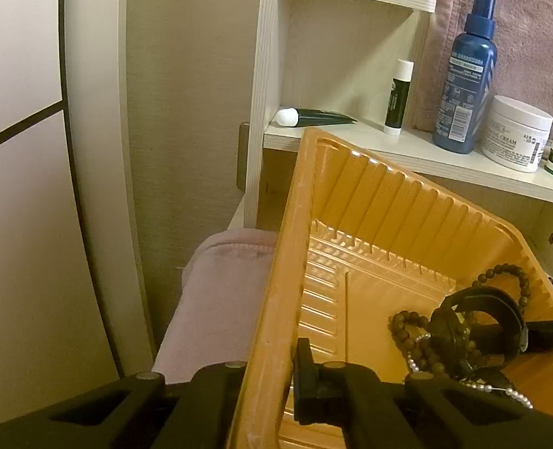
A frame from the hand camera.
**In terms of distance from the camera, does the spot at (162, 301) exceed the spot at (264, 161)?
a) No b) Yes**
b

**Estimate the distance from the camera to the spot at (357, 184).
a) 5.7 in b) 10.4 in**
b

**Which of these is closer to the viewer: the spot at (140, 354) or the spot at (519, 55)?
a) the spot at (519, 55) b) the spot at (140, 354)**
a

**I want to know how far the spot at (47, 188) is from the camera.
a) 11.3 in b) 29.8 in c) 7.0 in d) 18.4 in**
a

**camera to the spot at (209, 11) distance pls
a) 6.1 in b) 12.1 in c) 3.1 in d) 1.6 in**
b

